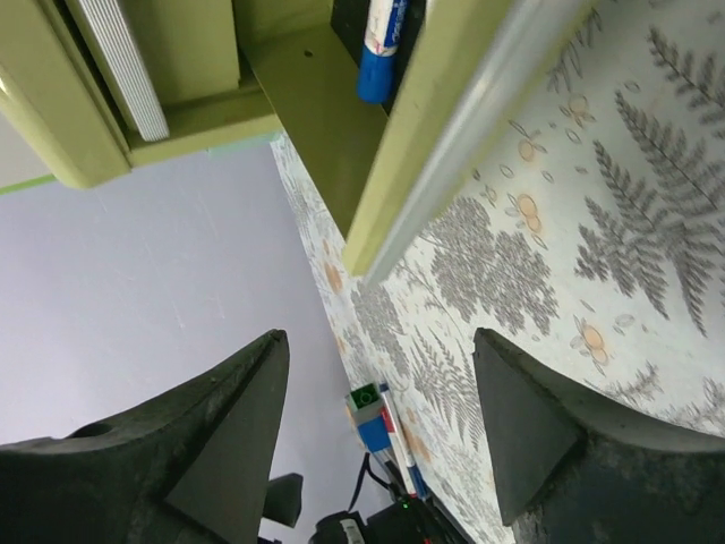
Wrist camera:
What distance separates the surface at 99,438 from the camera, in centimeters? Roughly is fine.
about 7 cm
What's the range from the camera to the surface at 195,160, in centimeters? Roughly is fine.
about 76 cm
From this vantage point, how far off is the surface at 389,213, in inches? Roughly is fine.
about 7 in
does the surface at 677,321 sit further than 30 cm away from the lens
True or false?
false
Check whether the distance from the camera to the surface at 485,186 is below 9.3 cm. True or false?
false
